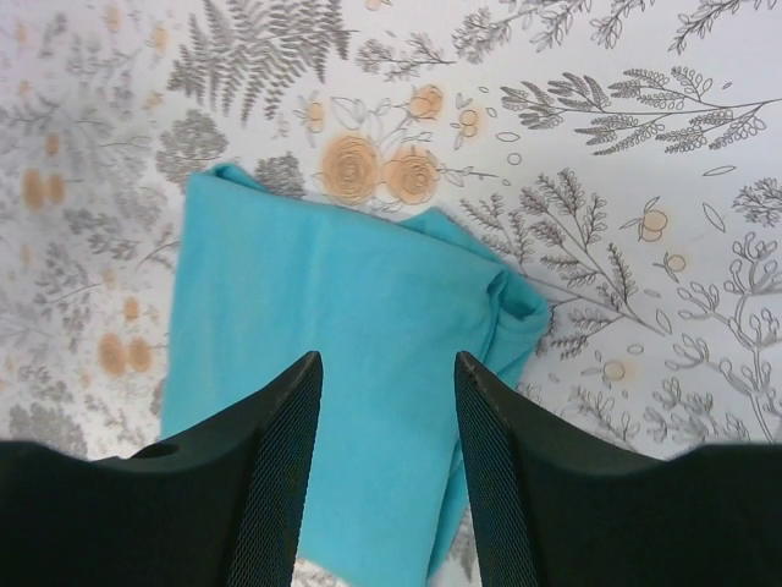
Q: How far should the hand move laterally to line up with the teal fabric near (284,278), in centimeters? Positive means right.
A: -6.2
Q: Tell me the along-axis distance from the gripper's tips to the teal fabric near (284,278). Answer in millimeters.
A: 110
